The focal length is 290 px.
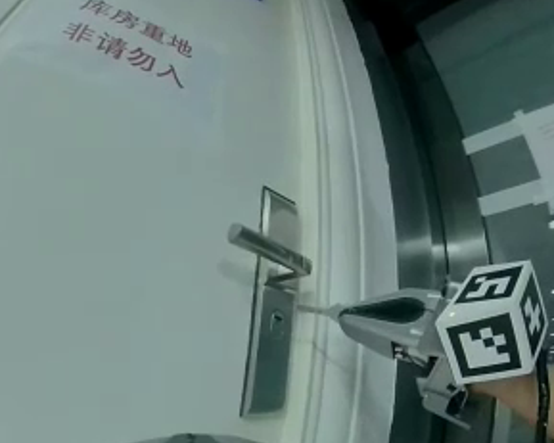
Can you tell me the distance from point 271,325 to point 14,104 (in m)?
0.424

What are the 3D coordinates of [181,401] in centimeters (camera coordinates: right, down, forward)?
(-9.9, 19.9, 26.5)

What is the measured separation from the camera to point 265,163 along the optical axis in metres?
0.485

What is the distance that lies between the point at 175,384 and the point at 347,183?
1.479 feet

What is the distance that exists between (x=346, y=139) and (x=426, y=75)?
58.6 centimetres

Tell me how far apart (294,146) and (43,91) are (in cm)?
41.4

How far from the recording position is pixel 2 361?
0.159 metres

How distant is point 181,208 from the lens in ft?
1.143

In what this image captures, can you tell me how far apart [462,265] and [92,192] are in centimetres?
76.2

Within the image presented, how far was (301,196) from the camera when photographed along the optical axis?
0.523 metres

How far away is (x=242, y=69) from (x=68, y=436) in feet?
2.039

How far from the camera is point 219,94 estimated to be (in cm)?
46.7

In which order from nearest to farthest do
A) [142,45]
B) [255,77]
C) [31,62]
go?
[31,62] → [142,45] → [255,77]

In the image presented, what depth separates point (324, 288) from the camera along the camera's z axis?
1.453 ft

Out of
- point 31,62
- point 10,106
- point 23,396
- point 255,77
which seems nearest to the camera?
point 23,396

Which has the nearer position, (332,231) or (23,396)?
(23,396)

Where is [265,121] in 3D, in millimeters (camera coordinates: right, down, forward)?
(-16, -177, 525)

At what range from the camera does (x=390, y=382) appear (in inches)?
20.50

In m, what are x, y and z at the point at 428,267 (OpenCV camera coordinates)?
(0.330, 0.086, 0.622)

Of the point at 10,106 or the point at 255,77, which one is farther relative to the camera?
the point at 255,77

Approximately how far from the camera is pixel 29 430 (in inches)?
5.94

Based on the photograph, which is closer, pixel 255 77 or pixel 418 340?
pixel 418 340

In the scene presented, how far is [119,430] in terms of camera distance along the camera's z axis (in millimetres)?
209
